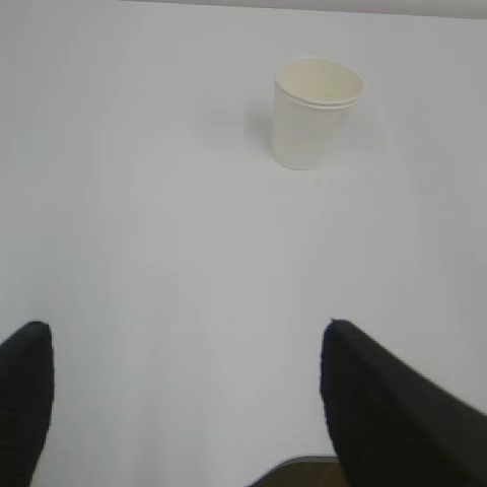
* **the paper cup width, estimated (inches):** 2.5
* **the paper cup camera range (inches):** 18.8
